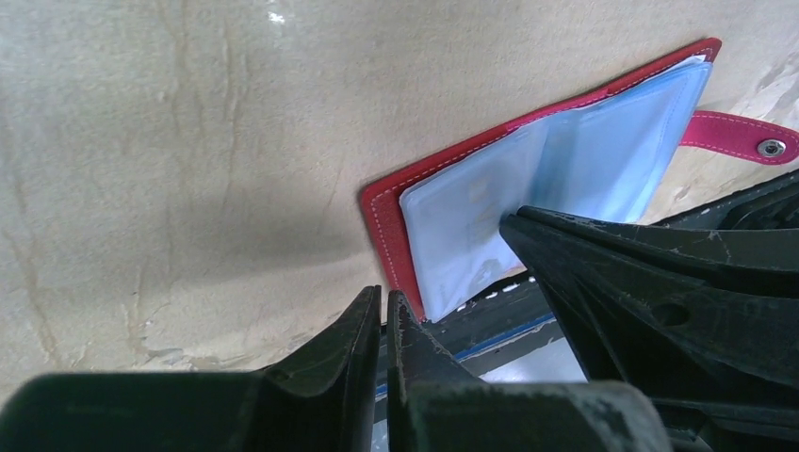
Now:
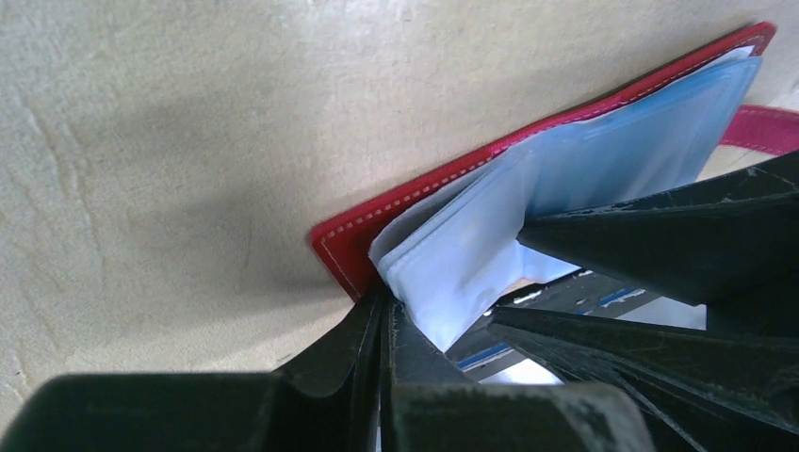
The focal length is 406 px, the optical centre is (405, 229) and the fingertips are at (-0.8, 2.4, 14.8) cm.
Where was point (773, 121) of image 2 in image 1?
[728, 125]
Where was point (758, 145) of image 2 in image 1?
[716, 147]
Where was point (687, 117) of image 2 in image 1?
[657, 110]
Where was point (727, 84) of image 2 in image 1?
[687, 83]
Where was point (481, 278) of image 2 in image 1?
[487, 245]
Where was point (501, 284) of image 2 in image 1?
[504, 261]
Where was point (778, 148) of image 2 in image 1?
[733, 150]
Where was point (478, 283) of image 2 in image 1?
[484, 250]
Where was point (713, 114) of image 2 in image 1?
[677, 111]
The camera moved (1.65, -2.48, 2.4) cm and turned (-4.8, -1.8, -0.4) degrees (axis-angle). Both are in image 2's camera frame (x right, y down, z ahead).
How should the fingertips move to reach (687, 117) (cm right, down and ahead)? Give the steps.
Same point in image 1: (657, 110)
Lens distortion: small
With the camera's turn undone = (657, 110) rotated by (4.8, 1.8, 0.4) degrees = (684, 71)
Disparity in y = 71 - 117 = -46 px
Pixels from centre = 71 - 229 = -158 px
Depth = (focal length * move down - pixels from centre * move ahead) / disparity = (406 * (-2.48) - (-158) * 2.4) / (-46) = (-1006.88 - (-379.2)) / (-46) = -627.68 / (-46) = 13.6 cm
Right of the camera = (x - centre x) * depth / focal length = (687 - 405) * 13.6 / 406 = 9.4 cm
Down from the camera = (y - centre y) * depth / focal length = (117 - 229) * 13.6 / 406 = -3.8 cm
From the fingertips = (right, down, depth) - fingertips = (9.4, -3.8, 13.6) - (-0.8, 2.4, 14.8) = (10.2, -6.2, -1.2) cm
If I closed now, would that point be between the fingertips? no
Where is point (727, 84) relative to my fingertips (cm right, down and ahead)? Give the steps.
Same point in image 1: (687, 83)
Lens distortion: small
With the camera's turn undone = (687, 83) rotated by (4.8, 1.8, 0.4) degrees = (718, 41)
Disparity in y = 41 - 84 = -43 px
Pixels from centre = 41 - 229 = -188 px
Depth = (focal length * move down - pixels from centre * move ahead) / disparity = (406 * (-2.48) - (-188) * 2.4) / (-43) = (-1006.88 - (-451.2)) / (-43) = -555.68 / (-43) = 12.9 cm
Right of the camera: about 10.4 cm
Down from the camera: about -4.7 cm
From the fingertips = (right, down, depth) - fingertips = (10.4, -4.7, 12.9) - (-0.8, 2.4, 14.8) = (11.2, -7.1, -1.9) cm
If I closed now, would that point be between the fingertips? no
